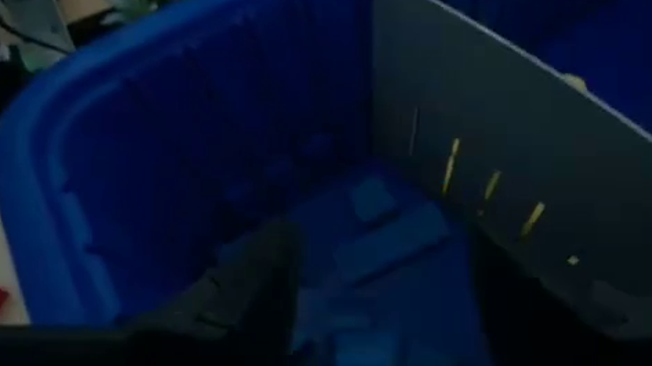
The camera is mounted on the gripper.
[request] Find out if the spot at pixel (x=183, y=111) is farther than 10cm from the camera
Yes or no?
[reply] yes
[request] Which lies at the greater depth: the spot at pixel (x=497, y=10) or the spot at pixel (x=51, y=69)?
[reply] It's the spot at pixel (x=497, y=10).
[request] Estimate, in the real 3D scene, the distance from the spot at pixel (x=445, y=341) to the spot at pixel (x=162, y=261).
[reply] Around 19.3cm, point to point.
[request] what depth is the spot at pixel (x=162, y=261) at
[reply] It's 24.7cm away.
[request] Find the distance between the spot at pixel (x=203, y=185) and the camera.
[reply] It's 28.9cm away.
